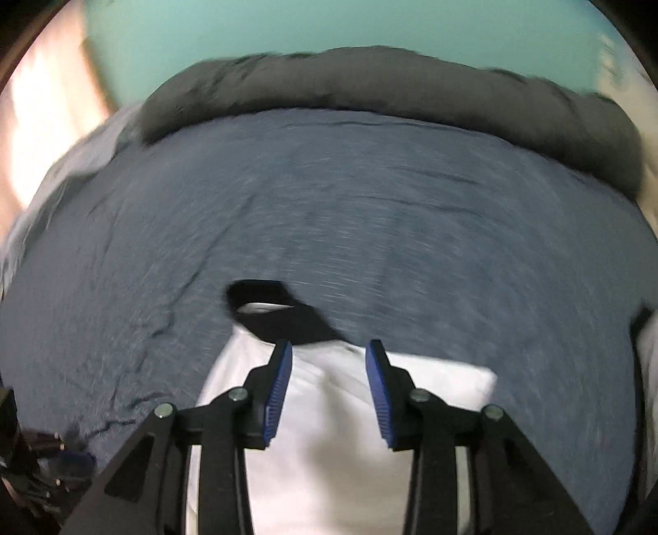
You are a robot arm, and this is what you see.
Operator: Seen from the camera, which is farther off, the folded white shirt at x=329, y=444 or the point at x=125, y=380?
Robot: the point at x=125, y=380
Operator: Which is the far one, the point at x=418, y=99 or the point at x=452, y=201?
Robot: the point at x=418, y=99
Operator: need distance the folded white shirt at x=329, y=444 to the point at x=247, y=65
(in cm) Roughly is fine.
Robot: approx. 99 cm
Operator: The point at x=191, y=117 is how far from the camera? (in cm) Roughly is fine.
Robot: approx. 72 cm
Operator: Please report the distance between the lens and the point at x=247, y=65. (in cm) Roughly is fine.
Robot: approx. 60 cm
